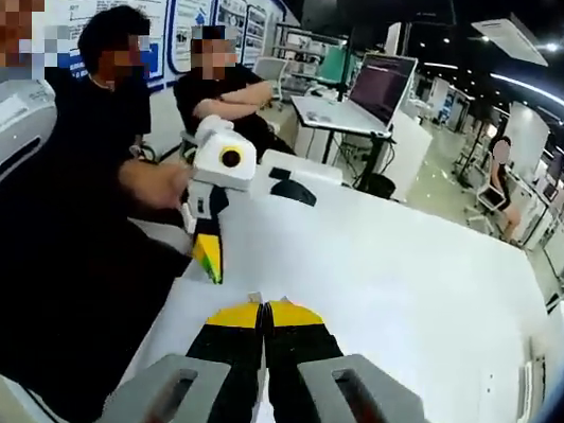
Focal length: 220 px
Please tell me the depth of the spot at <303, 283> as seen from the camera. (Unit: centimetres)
That's 33.1 cm.
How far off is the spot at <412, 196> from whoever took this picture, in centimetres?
It's 238.8 cm away.
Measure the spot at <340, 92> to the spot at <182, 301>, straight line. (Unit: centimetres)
Roughly 151.8 cm.
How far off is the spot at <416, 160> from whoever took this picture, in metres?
It's roughly 1.759 m from the lens.
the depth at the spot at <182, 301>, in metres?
Around 0.266 m.
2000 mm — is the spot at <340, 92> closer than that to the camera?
Yes.
